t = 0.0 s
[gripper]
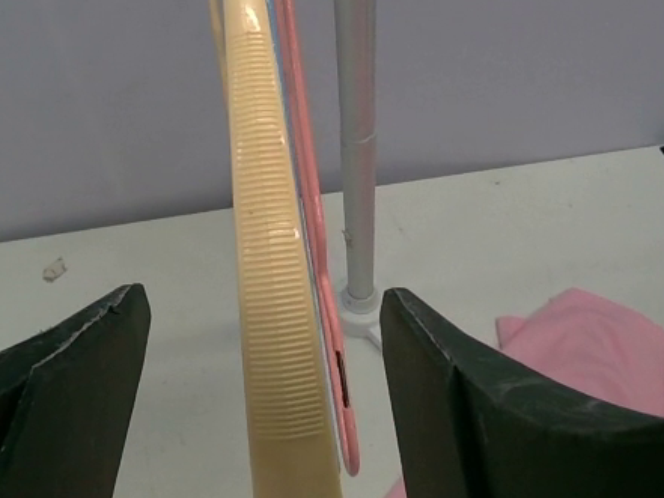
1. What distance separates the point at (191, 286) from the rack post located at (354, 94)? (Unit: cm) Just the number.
34.2
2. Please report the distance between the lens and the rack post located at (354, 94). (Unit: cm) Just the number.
33.8
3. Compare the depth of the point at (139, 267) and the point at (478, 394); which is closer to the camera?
point at (478, 394)
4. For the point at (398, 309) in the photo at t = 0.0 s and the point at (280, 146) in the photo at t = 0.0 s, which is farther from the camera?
point at (280, 146) in the photo at t = 0.0 s
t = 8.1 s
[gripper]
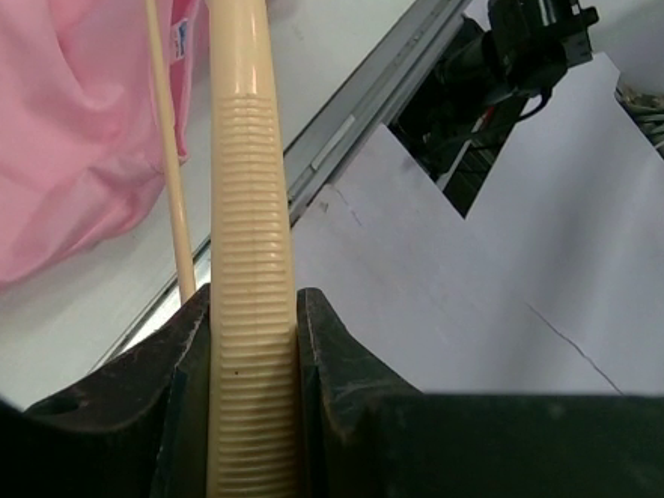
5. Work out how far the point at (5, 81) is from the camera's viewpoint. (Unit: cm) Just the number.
34.8
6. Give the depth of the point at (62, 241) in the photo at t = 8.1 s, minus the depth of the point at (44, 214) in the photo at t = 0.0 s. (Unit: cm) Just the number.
-29.3
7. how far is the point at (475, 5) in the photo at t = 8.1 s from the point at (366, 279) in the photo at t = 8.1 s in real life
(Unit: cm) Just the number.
37.2
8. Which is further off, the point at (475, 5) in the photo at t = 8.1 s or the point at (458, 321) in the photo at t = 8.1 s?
point at (475, 5) in the photo at t = 8.1 s
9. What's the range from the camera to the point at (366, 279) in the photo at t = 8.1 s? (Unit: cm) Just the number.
47.4
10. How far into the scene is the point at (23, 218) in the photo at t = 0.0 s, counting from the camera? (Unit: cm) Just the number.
63.5
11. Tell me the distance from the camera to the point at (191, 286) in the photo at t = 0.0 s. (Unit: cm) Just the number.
61.2
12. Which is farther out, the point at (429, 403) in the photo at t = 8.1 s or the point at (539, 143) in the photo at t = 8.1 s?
point at (539, 143) in the photo at t = 8.1 s
